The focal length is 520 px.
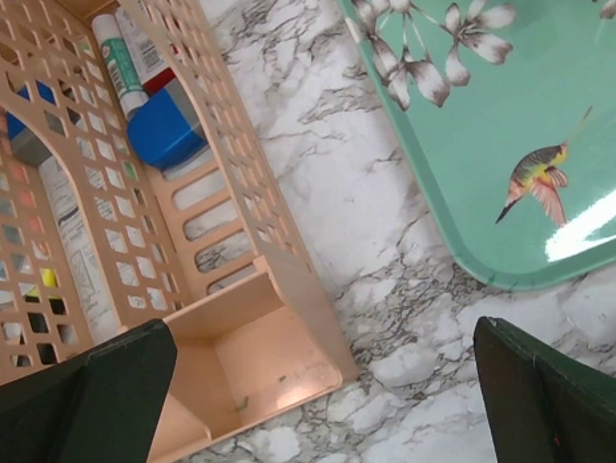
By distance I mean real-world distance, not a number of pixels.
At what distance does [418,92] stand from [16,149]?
0.280 meters

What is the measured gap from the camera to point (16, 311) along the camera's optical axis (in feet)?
1.040

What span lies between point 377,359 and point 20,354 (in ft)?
0.676

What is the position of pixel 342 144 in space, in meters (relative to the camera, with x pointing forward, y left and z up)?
(0.342, -0.023, 0.056)

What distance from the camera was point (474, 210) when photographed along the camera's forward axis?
0.303 metres

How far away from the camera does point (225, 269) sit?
34.5 cm

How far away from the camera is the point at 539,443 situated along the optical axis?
9.7cm

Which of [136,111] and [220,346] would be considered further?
[136,111]

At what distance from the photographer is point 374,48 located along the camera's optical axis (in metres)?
0.340

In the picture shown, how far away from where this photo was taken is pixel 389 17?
34.5 centimetres

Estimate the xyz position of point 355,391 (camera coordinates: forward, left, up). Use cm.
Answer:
(30.8, -2.9, -9.7)

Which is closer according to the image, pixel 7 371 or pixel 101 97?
pixel 7 371

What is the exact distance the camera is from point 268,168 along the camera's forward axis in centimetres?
34.9

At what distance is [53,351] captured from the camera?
0.333 meters

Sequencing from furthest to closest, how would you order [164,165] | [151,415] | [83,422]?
[164,165] > [151,415] > [83,422]

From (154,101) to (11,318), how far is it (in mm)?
161

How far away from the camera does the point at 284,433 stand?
0.316 metres

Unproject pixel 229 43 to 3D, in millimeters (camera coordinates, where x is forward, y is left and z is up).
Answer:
(384, 55, 133)

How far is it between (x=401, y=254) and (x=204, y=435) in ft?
0.513

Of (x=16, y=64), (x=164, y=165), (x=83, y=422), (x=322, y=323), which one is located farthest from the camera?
(x=164, y=165)

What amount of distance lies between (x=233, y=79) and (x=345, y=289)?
0.170 metres

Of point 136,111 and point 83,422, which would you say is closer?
point 83,422

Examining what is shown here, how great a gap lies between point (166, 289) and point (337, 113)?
15.6 cm
